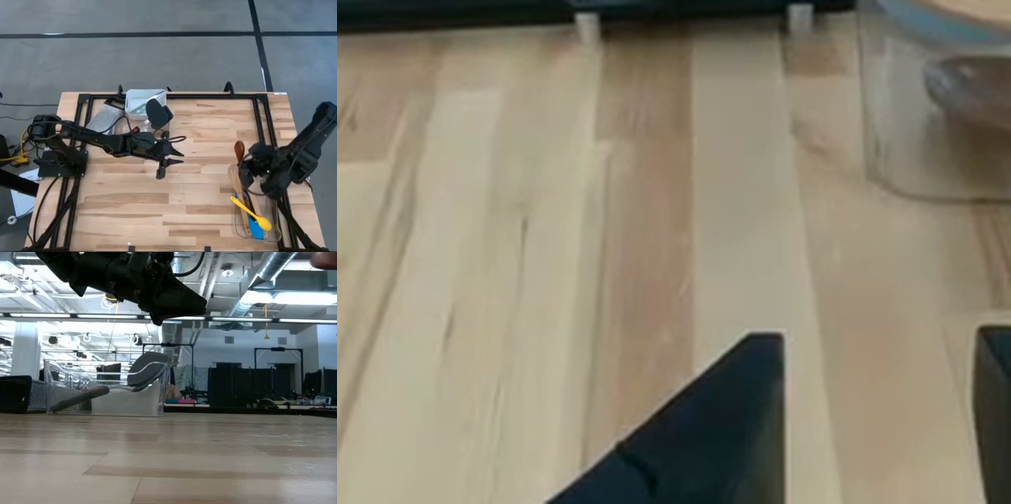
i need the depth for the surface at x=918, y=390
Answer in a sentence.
The distance from the camera to the surface at x=918, y=390 is 32.2 centimeters.
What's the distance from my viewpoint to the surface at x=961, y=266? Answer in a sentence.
As far as I can tell, the surface at x=961, y=266 is 36.1 centimeters from the camera.
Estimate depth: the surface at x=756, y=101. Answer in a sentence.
From the lens, the surface at x=756, y=101 is about 44.9 centimeters away.
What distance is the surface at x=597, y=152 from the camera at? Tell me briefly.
The camera depth at the surface at x=597, y=152 is 43.2 centimeters.
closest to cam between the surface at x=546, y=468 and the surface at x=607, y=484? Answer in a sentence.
The nearer to the camera, of the surface at x=546, y=468 and the surface at x=607, y=484, is the surface at x=607, y=484.
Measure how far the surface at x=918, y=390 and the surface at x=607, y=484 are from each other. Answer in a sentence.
From the surface at x=918, y=390 to the surface at x=607, y=484 it is 26.6 centimeters.
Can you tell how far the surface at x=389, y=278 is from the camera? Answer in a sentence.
The camera sees the surface at x=389, y=278 at a depth of 38.5 centimeters.
